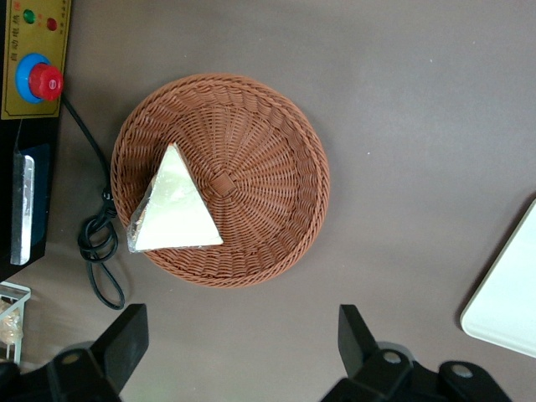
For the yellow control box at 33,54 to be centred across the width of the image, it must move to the right.
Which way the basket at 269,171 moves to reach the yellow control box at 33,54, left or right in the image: left.
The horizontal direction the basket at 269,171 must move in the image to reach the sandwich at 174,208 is left.
